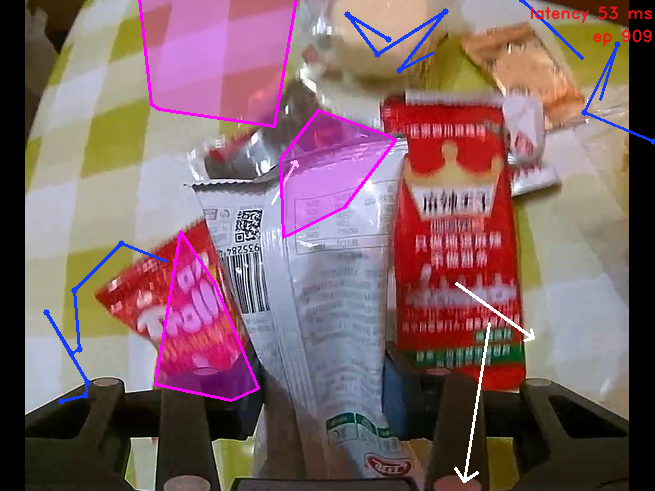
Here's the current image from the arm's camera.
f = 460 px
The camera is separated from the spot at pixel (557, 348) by 19.1 cm.
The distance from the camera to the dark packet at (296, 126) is 22.1 cm.
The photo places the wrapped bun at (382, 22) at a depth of 22.0 cm.
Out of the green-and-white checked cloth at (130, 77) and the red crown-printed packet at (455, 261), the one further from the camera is the green-and-white checked cloth.
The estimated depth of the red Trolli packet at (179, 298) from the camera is 22.2 cm.
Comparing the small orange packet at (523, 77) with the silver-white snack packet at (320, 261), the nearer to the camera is the silver-white snack packet.
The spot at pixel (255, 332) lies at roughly 13.1 cm from the camera.
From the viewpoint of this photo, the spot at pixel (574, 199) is 21.1 cm away.
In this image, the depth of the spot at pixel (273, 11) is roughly 30.3 cm.
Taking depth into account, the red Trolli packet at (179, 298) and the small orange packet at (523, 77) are 22.2 cm apart.
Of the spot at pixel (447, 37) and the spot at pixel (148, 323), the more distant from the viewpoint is the spot at pixel (447, 37).
